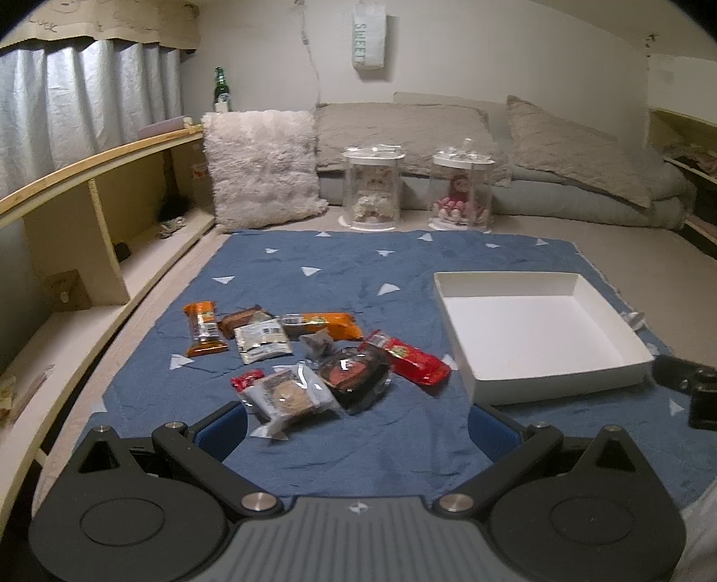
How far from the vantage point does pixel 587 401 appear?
37.9 centimetres

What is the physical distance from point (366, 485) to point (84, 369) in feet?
1.55

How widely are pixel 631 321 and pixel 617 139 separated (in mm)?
1431

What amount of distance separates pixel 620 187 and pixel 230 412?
1550 mm

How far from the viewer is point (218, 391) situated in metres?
0.40

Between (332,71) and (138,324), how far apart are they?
4.113 ft

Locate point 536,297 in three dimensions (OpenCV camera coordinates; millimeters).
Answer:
(357, -60, 608)

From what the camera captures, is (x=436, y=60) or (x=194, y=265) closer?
(x=194, y=265)

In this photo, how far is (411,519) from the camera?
56 mm

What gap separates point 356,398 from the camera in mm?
391

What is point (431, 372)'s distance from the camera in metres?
0.43

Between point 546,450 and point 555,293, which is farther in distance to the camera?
point 555,293

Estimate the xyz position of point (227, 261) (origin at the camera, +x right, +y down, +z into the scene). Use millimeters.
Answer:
(-296, -147, 699)

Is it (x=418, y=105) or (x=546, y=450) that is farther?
(x=418, y=105)

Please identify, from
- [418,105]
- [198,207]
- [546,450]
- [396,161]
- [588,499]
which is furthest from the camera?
[418,105]

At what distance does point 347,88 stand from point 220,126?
2.266 feet

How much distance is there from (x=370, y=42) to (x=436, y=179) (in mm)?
670

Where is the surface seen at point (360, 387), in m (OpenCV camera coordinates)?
(0.001, 0.072, 0.396)

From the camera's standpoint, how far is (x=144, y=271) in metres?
0.64

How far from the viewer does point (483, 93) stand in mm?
1140

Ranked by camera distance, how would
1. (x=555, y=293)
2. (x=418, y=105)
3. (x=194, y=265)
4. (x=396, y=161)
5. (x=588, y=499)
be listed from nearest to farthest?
1. (x=588, y=499)
2. (x=555, y=293)
3. (x=194, y=265)
4. (x=396, y=161)
5. (x=418, y=105)

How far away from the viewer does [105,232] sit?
451mm

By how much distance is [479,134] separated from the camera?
1075 millimetres
